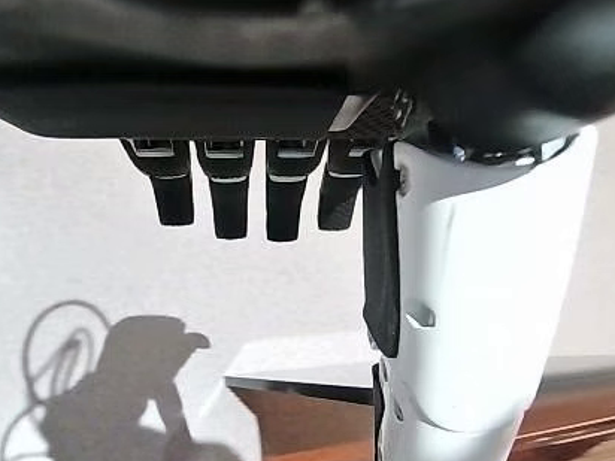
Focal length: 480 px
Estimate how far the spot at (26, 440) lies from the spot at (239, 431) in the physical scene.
223 mm.
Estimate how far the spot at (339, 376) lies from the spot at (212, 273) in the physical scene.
208 mm.
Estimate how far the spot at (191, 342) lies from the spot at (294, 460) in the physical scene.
182 mm.
